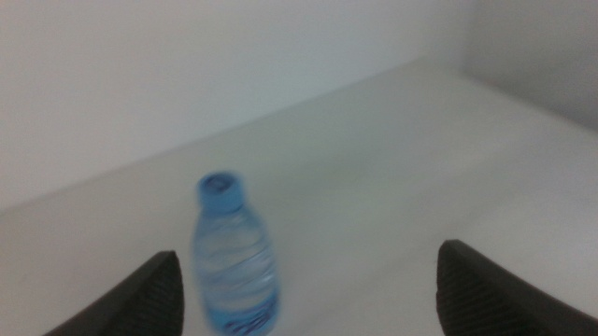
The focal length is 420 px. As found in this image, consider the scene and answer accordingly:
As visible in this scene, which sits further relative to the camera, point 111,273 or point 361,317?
point 111,273

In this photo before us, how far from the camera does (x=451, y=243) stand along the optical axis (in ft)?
0.376

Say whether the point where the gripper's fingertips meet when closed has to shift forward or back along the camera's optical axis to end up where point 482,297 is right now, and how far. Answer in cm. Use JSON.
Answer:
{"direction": "back", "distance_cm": 2.5}

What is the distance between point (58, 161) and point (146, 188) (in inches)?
4.09

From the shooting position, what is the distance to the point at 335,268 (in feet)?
1.437

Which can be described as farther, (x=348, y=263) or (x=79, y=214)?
(x=79, y=214)

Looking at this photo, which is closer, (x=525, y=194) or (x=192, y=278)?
(x=192, y=278)

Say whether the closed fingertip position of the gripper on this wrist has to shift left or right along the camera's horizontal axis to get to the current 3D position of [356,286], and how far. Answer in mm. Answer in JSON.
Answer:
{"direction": "right", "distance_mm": 53}

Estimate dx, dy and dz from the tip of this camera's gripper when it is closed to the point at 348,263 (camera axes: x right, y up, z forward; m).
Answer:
(0.047, -0.069, 0.324)

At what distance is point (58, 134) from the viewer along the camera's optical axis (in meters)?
0.478

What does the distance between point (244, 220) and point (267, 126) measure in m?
0.381

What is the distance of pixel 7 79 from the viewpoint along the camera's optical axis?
0.421 meters

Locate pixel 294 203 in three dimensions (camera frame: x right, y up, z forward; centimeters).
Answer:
(-0.5, -4.4, 52.1)

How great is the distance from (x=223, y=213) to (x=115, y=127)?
11.68 inches

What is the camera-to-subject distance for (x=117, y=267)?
447 millimetres

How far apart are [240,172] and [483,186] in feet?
1.023

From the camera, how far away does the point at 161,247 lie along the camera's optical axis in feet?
1.536

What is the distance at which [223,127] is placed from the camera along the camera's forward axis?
60.9cm

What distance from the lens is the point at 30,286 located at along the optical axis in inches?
16.85

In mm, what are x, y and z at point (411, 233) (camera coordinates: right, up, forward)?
(125, -73, 472)

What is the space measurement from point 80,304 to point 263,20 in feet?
1.282

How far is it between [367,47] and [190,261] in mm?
445

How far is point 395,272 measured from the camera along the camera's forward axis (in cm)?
43.1

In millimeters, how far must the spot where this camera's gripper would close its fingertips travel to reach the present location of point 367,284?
320

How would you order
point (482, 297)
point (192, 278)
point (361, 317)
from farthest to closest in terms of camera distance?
point (192, 278) > point (361, 317) > point (482, 297)

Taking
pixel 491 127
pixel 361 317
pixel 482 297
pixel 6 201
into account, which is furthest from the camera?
pixel 491 127

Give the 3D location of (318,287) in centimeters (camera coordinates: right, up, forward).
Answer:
(1.9, -11.9, 41.9)
